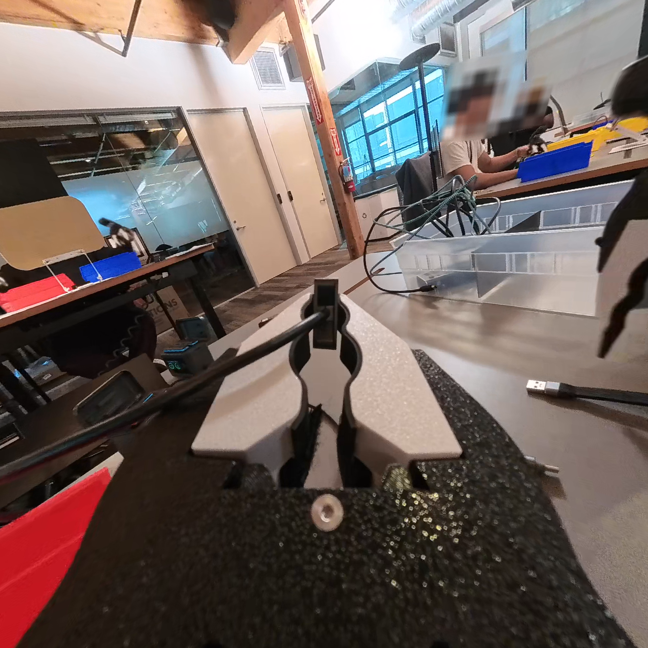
The spot at 234,40 has a depth from the camera of 3.52 meters.
The distance from the spot at 2,600 to the spot at 183,628 is 0.20 meters.
From the viewpoint of this photo, the spot at 2,600 is 0.14 meters away.
The spot at 51,28 is at a depth of 2.57 meters.
From the look of it, the spot at 183,628 is 0.04 meters from the camera.
The spot at 53,24 sits deeper in the scene than the spot at 49,419, by 2.16 meters.
